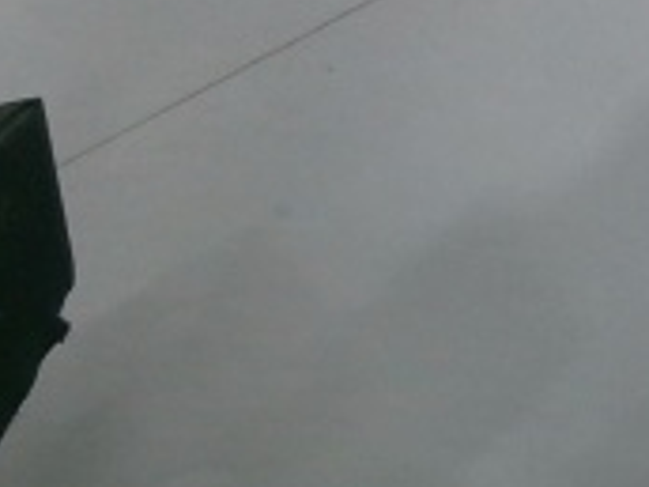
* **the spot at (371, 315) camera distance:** 12.5 cm
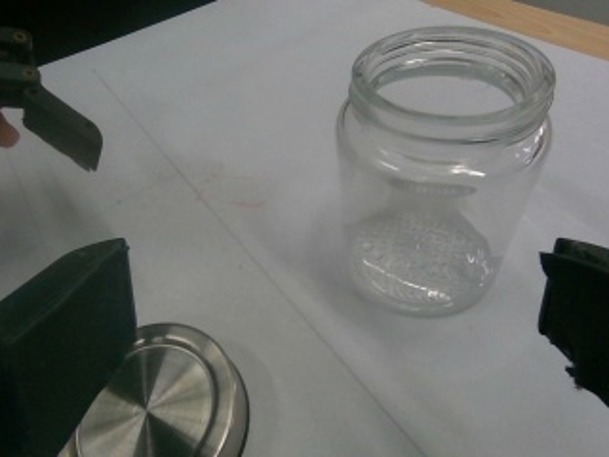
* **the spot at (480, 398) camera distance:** 16.3 cm
